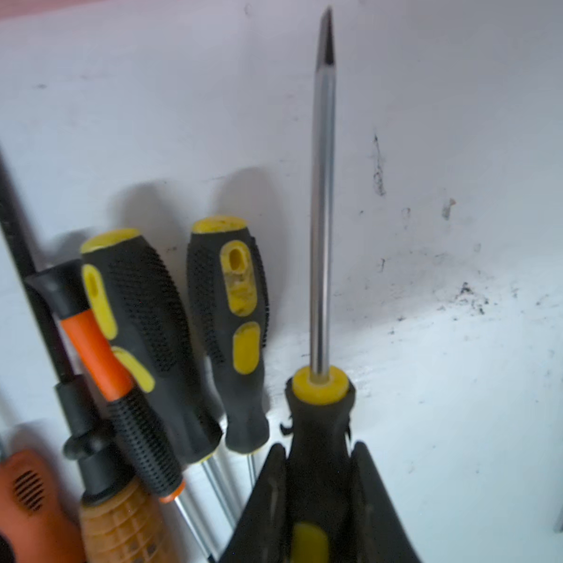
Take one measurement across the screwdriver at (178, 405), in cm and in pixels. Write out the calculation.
Actual size ≈ 12.1 cm
Edges: (106, 233), (226, 516)
Apparent size = √((226 - 106)² + (516 - 233)²) = 307 px
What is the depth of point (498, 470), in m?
0.159
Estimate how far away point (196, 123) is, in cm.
11.0
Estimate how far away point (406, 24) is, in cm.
11.3
